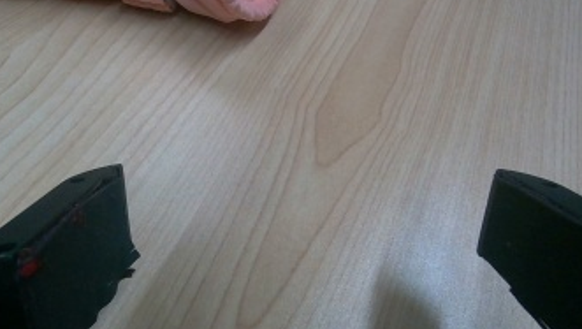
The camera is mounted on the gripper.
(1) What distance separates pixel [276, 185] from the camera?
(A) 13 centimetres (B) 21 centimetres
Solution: (A)
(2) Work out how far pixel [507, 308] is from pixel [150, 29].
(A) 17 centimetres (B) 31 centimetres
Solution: (A)
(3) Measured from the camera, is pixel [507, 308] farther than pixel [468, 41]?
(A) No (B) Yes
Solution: (A)
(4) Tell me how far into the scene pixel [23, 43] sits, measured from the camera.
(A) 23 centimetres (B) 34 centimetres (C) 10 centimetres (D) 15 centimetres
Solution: (D)
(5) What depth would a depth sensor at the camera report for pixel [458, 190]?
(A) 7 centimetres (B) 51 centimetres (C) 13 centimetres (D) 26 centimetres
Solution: (C)
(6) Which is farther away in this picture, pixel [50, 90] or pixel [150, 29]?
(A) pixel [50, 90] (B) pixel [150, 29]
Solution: (B)
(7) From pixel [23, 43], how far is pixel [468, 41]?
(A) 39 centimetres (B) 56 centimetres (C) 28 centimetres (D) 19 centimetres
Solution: (D)
